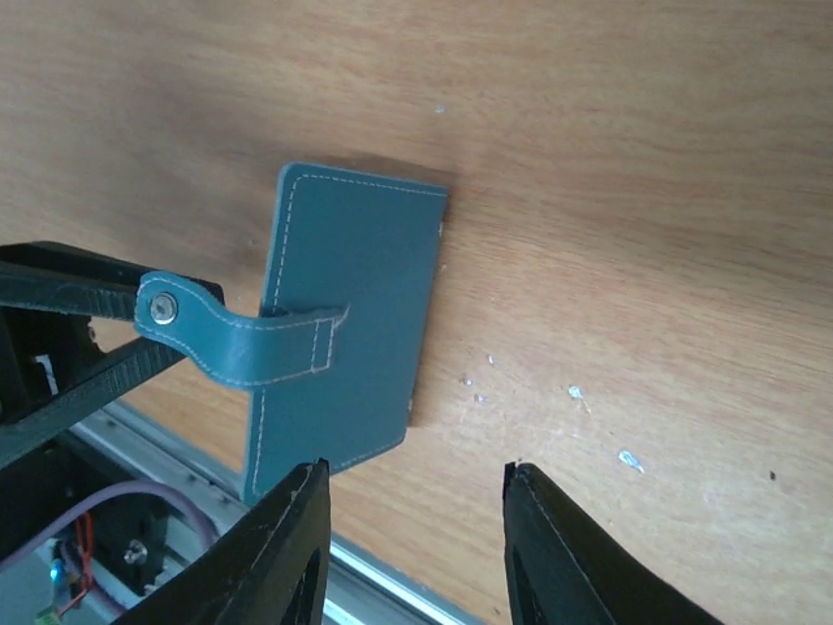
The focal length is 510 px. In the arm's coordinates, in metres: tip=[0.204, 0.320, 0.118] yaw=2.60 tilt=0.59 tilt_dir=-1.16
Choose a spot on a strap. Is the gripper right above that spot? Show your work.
Strap: pixel (244, 352)
Going straight down, the gripper lands at: (557, 370)
Offset right in the image ≈ -0.056 m
Offset up in the image ≈ 0.019 m
Image right, in the arm's axes = (cos(yaw), sin(yaw)) = (cos(2.60), sin(2.60)) = (-0.857, 0.516)
Image up, in the arm's axes = (-sin(yaw), cos(yaw)) = (-0.516, -0.857)
Move = offset right × image right + offset up × image up = -0.056 × (-0.857, 0.516) + 0.019 × (-0.516, -0.857) = (0.038, -0.045) m
Goal = tip + move = (0.204, 0.320) + (0.038, -0.045) = (0.242, 0.275) m
Distance to move = √(0.038² + (-0.045)²) = 0.059 m
Lined up (within 0.02 m)? 0.059 ≥ 0.02, so no
